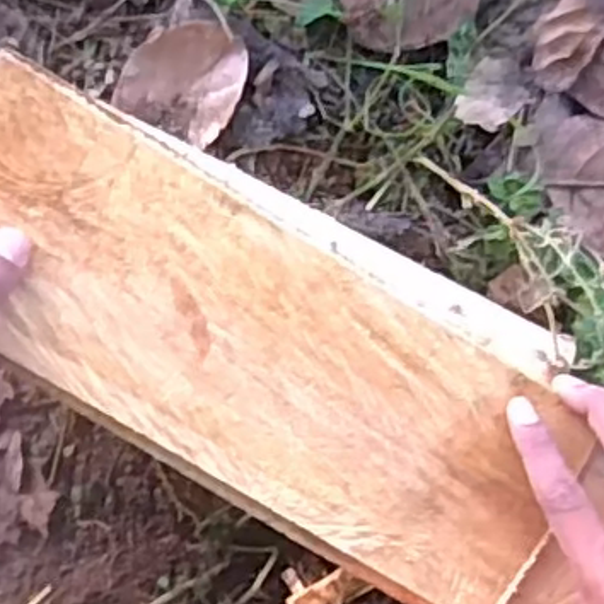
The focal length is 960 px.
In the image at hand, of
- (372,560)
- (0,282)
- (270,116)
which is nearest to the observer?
(0,282)

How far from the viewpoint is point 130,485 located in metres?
0.515

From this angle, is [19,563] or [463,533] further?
[19,563]

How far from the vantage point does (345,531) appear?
42.9 cm

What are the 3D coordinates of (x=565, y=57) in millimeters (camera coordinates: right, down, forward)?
(134, -125, 493)

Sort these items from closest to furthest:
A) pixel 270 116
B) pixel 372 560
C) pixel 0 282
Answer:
pixel 0 282
pixel 372 560
pixel 270 116

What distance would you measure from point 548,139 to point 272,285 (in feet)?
0.581

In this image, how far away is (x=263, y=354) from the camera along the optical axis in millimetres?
420

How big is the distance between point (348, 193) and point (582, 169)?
121 mm

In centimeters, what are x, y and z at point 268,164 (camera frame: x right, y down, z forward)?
(-1.7, -7.2, 50.4)

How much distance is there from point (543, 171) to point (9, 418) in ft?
1.015

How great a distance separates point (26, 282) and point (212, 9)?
168mm

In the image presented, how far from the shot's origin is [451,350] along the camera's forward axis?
42.6 centimetres

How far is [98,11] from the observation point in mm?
504

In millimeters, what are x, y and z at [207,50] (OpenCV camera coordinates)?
(-48, -126, 483)

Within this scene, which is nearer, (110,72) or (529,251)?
(529,251)

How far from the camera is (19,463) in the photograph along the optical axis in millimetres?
513

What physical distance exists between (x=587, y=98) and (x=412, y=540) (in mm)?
242

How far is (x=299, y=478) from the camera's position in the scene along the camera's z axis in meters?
0.425

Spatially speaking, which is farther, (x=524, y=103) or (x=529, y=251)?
(x=524, y=103)

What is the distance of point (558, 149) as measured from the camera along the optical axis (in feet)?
1.633

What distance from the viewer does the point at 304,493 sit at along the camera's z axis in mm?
426

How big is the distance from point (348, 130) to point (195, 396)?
0.548 ft
